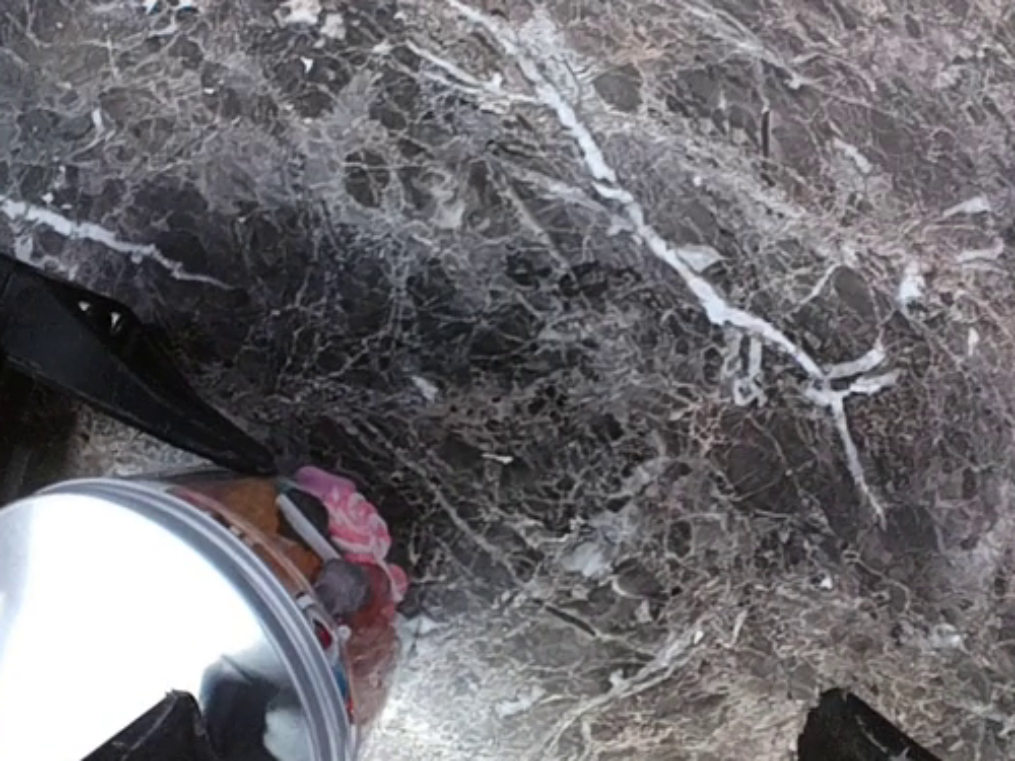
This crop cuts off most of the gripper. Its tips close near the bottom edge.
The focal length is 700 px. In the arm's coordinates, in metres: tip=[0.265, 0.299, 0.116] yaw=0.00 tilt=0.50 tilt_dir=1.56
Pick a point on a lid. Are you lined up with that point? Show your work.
Lid: at (98, 599)
Where the gripper would land: (507, 584)
Error right in the picture ≈ -0.067 m
Error up in the picture ≈ 0.018 m, ignoring height (the point only appears below the landing spot because of the viewpoint)
Picture right, in the arm's axes = (cos(yaw), sin(yaw)) = (cos(0.00), sin(0.00)) = (1.000, 0.000)
Picture up, in the arm's axes = (-sin(yaw), cos(yaw)) = (0.000, 1.000)
Move = error right × picture right + error up × picture up = -0.067 × (1.000, 0.000) + 0.018 × (0.000, 1.000) = (-0.067, 0.018) m
Goal = tip + move = (0.265, 0.299) + (-0.067, 0.018) = (0.198, 0.317) m
Length of the move = √((-0.067)² + 0.018²) = 0.069 m
Lined up (within 0.02 m)? 0.069 ≥ 0.02, so no
